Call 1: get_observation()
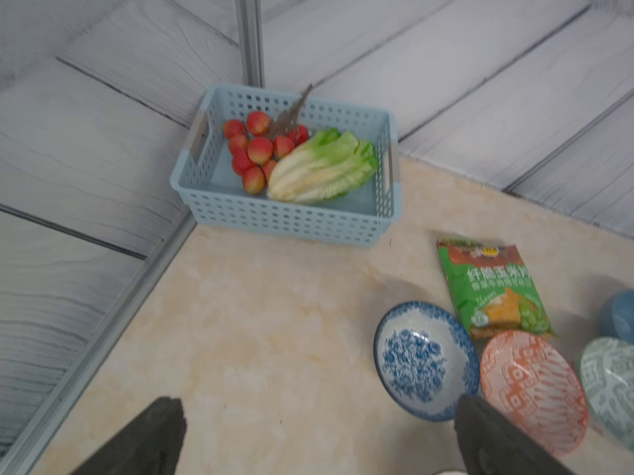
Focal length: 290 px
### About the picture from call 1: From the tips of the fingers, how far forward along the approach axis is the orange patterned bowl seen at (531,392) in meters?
0.168 m

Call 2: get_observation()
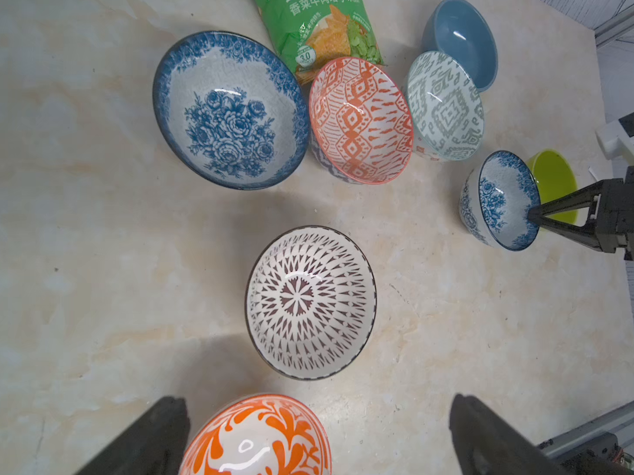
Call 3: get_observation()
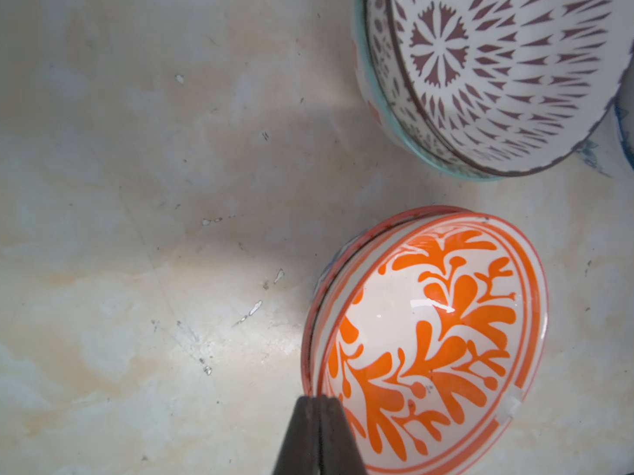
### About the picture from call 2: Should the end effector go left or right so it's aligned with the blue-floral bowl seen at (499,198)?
Right

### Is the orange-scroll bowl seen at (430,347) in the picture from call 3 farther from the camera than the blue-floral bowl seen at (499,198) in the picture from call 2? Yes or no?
No

